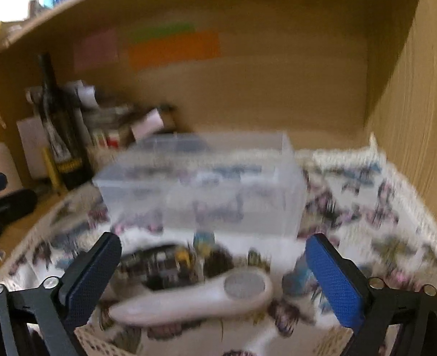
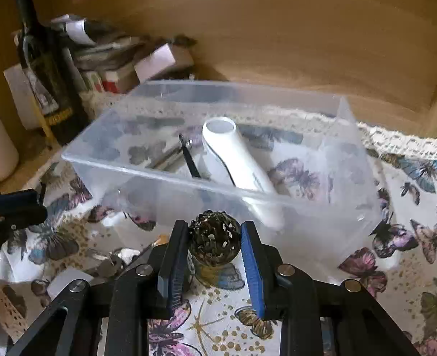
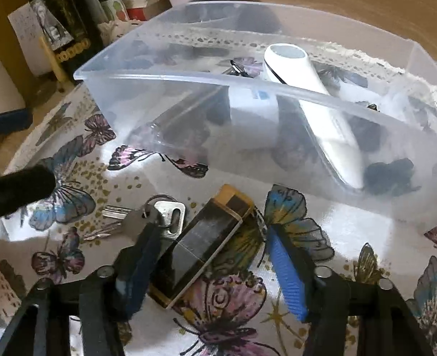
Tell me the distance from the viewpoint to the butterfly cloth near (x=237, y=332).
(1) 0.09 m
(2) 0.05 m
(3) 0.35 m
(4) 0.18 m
1
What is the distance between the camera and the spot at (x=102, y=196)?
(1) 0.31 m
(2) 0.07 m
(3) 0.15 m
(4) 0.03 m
3
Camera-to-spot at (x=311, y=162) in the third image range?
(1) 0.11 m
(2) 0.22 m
1
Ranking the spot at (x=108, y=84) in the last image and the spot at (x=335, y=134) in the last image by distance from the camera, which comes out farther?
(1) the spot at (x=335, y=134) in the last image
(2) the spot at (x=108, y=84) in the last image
2
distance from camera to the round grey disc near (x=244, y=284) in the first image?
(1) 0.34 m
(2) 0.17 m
2
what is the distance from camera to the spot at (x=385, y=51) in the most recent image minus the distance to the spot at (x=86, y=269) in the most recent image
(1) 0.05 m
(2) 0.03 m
2
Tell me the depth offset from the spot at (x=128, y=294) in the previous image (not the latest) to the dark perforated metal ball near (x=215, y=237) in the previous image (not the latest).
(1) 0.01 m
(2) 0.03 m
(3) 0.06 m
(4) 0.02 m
3
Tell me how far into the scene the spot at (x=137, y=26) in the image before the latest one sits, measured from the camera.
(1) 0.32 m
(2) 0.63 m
1
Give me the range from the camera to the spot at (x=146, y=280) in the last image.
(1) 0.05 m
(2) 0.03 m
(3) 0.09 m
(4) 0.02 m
3
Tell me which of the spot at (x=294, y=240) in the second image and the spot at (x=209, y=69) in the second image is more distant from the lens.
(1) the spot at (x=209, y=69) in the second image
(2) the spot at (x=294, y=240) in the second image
1
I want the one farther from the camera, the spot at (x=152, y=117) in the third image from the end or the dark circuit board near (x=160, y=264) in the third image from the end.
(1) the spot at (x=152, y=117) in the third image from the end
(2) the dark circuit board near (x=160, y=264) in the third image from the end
1
